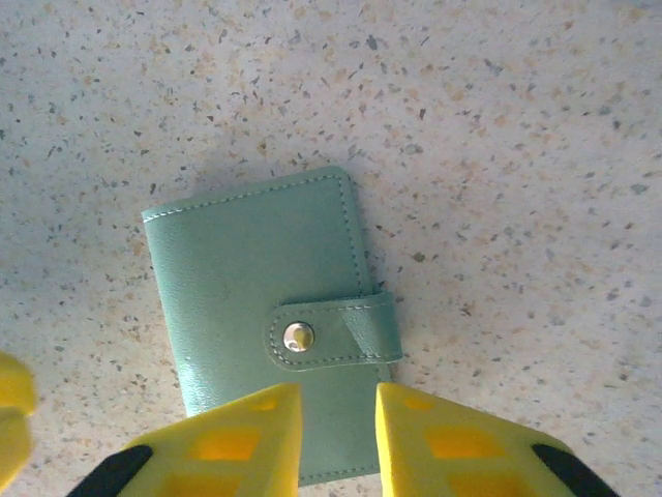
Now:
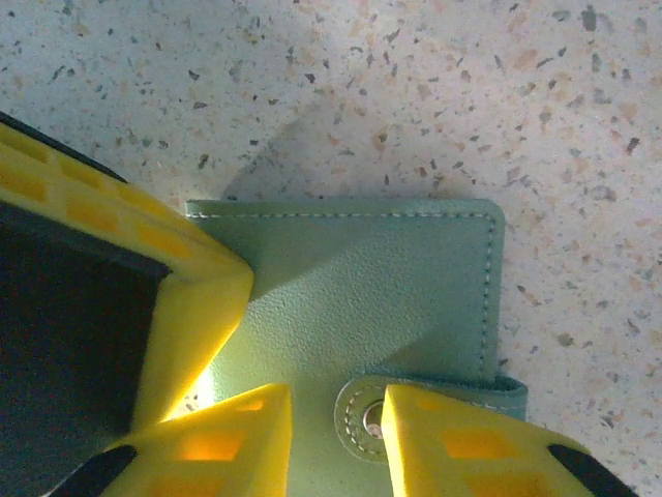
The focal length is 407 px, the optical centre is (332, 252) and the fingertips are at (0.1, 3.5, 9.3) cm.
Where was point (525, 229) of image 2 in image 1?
[370, 185]
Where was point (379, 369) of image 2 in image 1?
[287, 300]
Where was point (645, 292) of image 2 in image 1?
[461, 210]
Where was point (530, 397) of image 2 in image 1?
[407, 305]
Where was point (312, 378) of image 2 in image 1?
[244, 317]
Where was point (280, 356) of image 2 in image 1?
[218, 306]
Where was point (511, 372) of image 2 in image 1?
[389, 290]
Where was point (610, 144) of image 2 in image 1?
[408, 116]
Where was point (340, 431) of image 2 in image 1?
[269, 352]
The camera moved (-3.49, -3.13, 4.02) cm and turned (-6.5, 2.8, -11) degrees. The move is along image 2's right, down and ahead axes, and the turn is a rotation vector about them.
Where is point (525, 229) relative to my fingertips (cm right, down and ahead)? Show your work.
In image 1: (370, 185)
Lens distortion: small
With the camera's turn undone = (370, 185) rotated by (6.5, -2.8, 11) degrees = (368, 144)
Parallax in x = 368 - 525 = -157 px
Pixels from centre = 368 - 332 = 36 px
Depth = (focal length × move right - pixels from centre × move ahead) / parallax = (407 × (-3.49) - 36 × 4.02) / (-157) = (-1420.43 - 144.72) / (-157) = -1565.15 / (-157) = 10.0 cm
Right of the camera = (x - centre x) × depth / focal length = (525 - 332) × 10.0 / 407 = 4.7 cm
Down from the camera = (y - centre y) × depth / focal length = (229 - 252) × 10.0 / 407 = -0.6 cm
From the fingertips = (right, down, depth) - fingertips = (4.7, -0.6, 10.0) - (0.1, 3.5, 9.3) = (4.6, -4.1, 0.7) cm
Would the fingertips close on that exact spot? no
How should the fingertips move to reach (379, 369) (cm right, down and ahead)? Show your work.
In image 1: (287, 300)
Lens distortion: small
With the camera's turn undone = (287, 300) rotated by (6.5, -2.8, 11) degrees = (263, 243)
Parallax in y = 243 - 369 = -126 px
Pixels from centre = 243 - 252 = -9 px
Depth = (focal length × move down - pixels from centre × move ahead) / parallax = (407 × (-3.13) - (-9) × 4.02) / (-126) = (-1273.91 - (-36.18)) / (-126) = -1237.73 / (-126) = 9.8 cm
Right of the camera = (x - centre x) × depth / focal length = (379 - 332) × 9.8 / 407 = 1.1 cm
Down from the camera = (y - centre y) × depth / focal length = (369 - 252) × 9.8 / 407 = 2.8 cm
From the fingertips = (right, down, depth) - fingertips = (1.1, 2.8, 9.8) - (0.1, 3.5, 9.3) = (1.0, -0.7, 0.5) cm
Would the fingertips close on that exact spot? maybe
